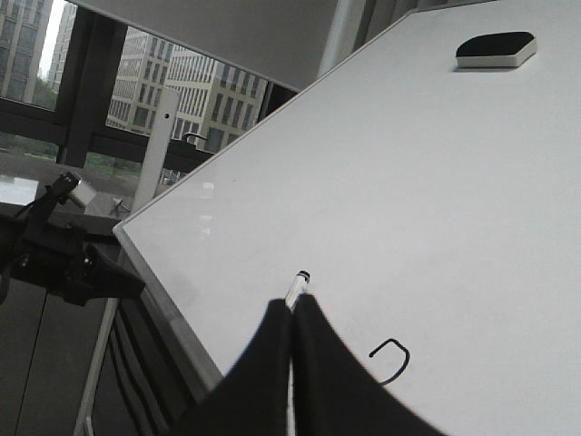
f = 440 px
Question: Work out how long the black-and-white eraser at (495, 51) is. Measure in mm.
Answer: ~117 mm.

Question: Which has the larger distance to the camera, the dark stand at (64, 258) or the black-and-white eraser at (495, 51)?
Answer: The black-and-white eraser.

